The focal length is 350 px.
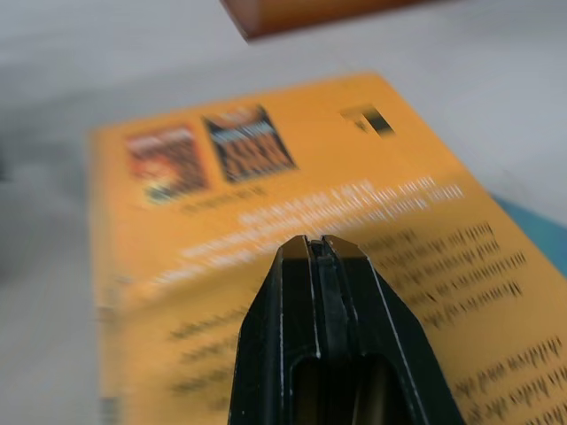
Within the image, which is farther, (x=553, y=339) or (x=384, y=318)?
(x=553, y=339)

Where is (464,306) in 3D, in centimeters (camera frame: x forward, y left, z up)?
(11.0, -5.9, -3.0)

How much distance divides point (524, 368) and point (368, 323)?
0.072 metres

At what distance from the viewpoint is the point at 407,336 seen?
0.201 ft

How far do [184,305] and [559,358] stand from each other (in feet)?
0.368

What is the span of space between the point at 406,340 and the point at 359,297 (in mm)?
11

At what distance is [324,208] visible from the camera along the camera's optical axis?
0.434 feet

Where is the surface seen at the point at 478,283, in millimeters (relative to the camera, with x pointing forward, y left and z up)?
(115, -67, -24)

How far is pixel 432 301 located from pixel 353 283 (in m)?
0.056

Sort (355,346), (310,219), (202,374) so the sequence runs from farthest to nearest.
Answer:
(310,219)
(202,374)
(355,346)

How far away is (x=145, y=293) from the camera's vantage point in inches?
4.28

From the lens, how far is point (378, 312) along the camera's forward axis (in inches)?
2.53

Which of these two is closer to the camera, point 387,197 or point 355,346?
point 355,346

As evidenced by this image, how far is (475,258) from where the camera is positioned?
121mm

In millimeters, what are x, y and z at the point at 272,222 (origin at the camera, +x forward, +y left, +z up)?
(129, 2, -4)

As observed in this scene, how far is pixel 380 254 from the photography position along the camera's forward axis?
120 millimetres

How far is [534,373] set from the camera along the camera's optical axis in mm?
99

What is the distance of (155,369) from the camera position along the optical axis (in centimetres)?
9.5

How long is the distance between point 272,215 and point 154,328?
2.18 inches

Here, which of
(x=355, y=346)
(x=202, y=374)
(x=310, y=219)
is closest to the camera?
(x=355, y=346)

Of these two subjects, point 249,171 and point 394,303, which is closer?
point 394,303

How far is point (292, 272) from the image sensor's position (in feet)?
0.235
